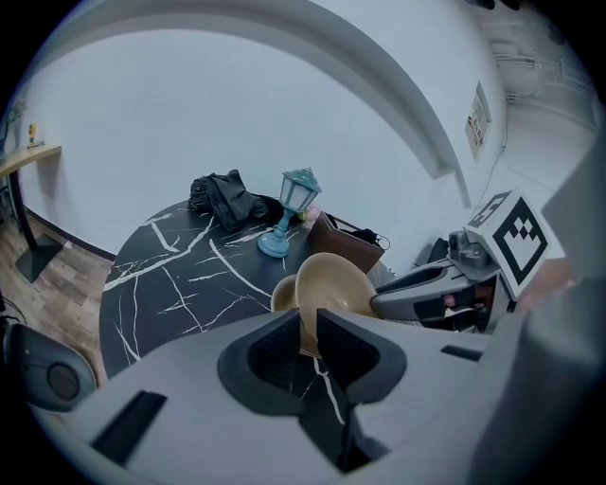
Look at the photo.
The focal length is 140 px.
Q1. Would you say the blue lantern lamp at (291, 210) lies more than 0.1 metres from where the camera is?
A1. yes

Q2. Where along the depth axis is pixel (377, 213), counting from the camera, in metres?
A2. 0.822 metres

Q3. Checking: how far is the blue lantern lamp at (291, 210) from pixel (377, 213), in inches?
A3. 28.9 inches

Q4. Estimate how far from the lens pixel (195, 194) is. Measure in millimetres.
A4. 273 millimetres

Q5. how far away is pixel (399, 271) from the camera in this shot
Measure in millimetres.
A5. 1209 millimetres

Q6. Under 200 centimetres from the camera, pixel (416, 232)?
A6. yes

